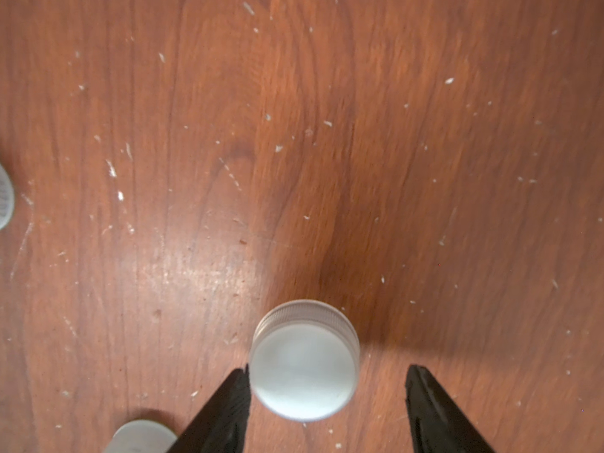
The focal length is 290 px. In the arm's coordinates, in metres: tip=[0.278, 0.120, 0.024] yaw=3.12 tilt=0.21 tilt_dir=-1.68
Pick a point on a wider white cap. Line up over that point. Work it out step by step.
Wider white cap: pixel (304, 361)
Spot straight below the gripper: (332, 386)
Offset right in the picture ≈ -0.008 m
Offset up in the picture ≈ 0.010 m
Picture right, in the arm's axes = (cos(yaw), sin(yaw)) = (cos(3.12), sin(3.12)) = (-1.000, 0.022)
Picture up, in the arm's axes = (-sin(yaw), cos(yaw)) = (-0.022, -1.000)
Move = offset right × picture right + offset up × picture up = -0.008 × (-1.000, 0.022) + 0.010 × (-0.022, -1.000) = (0.008, -0.010) m
Goal = tip + move = (0.278, 0.120) + (0.008, -0.010) = (0.286, 0.110) m
Length of the move = √(0.008² + (-0.010)²) = 0.013 m
Lined up to begin with (within 0.02 m)? 0.013 < 0.02, so yes
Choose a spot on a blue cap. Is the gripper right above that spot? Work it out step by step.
Blue cap: pixel (132, 450)
Spot straight below the gripper: (332, 386)
Offset right in the picture ≈ -0.078 m
Offset up in the picture ≈ -0.038 m
Picture right, in the arm's axes = (cos(yaw), sin(yaw)) = (cos(3.12), sin(3.12)) = (-1.000, 0.022)
Picture up, in the arm's axes = (-sin(yaw), cos(yaw)) = (-0.022, -1.000)
Move = offset right × picture right + offset up × picture up = -0.078 × (-1.000, 0.022) + (-0.038) × (-0.022, -1.000) = (0.079, 0.036) m
Goal = tip + move = (0.278, 0.120) + (0.079, 0.036) = (0.357, 0.156) m
Length of the move = √(0.079² + 0.036²) = 0.087 m
Lined up (within 0.02 m)? 0.087 ≥ 0.02, so no
